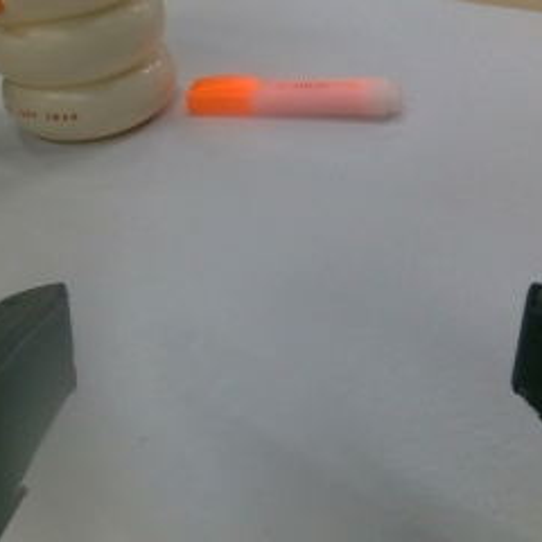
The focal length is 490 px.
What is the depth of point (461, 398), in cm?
14.4
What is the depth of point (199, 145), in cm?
26.3
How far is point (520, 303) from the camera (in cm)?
16.7
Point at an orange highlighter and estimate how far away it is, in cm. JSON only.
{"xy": [290, 95], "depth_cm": 26.8}
